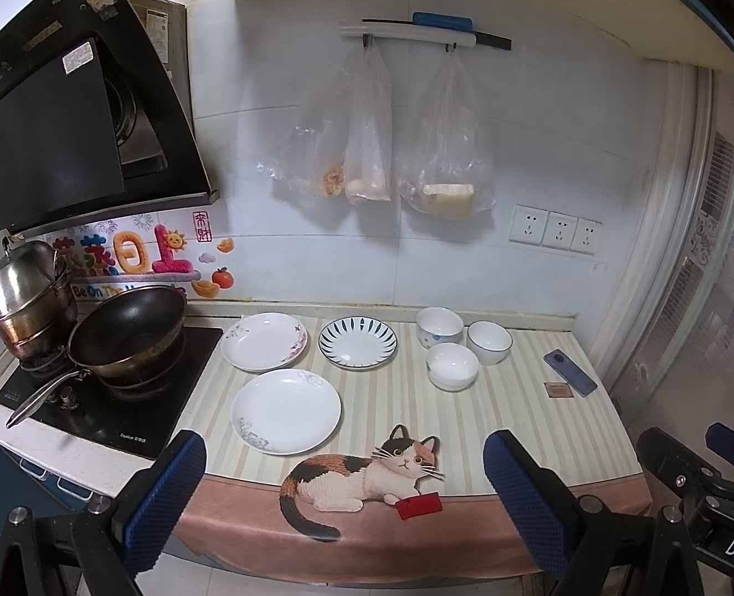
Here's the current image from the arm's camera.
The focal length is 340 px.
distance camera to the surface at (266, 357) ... 757 millimetres
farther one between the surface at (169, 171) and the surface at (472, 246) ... the surface at (472, 246)
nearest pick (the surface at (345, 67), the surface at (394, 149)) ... the surface at (345, 67)
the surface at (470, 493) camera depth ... 492 millimetres
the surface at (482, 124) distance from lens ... 551 millimetres
